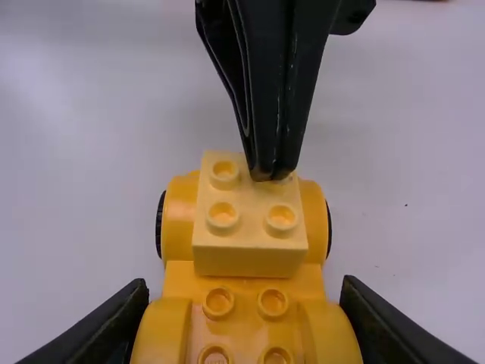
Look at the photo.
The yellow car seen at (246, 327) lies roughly 0.01 metres from the fingertips.
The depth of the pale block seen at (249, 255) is 0.09 metres.
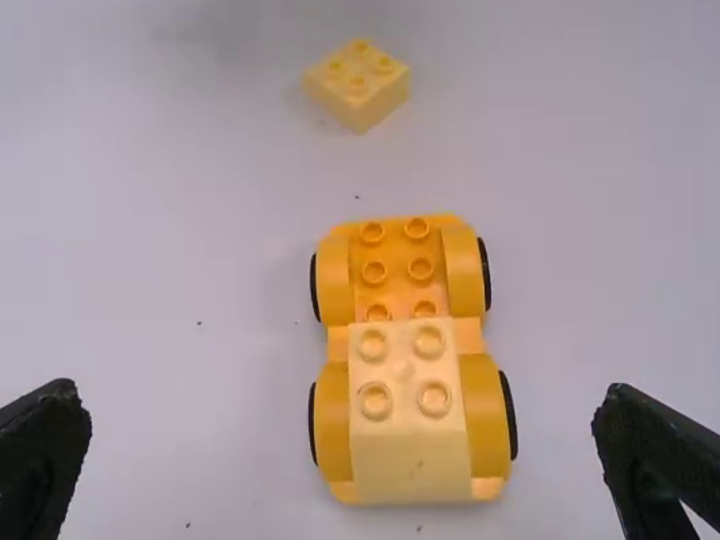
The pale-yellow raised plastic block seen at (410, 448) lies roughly 0.06 metres from the fingertips.
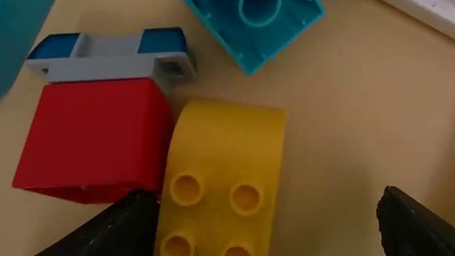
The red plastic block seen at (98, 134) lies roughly 0.05 metres from the fingertips.
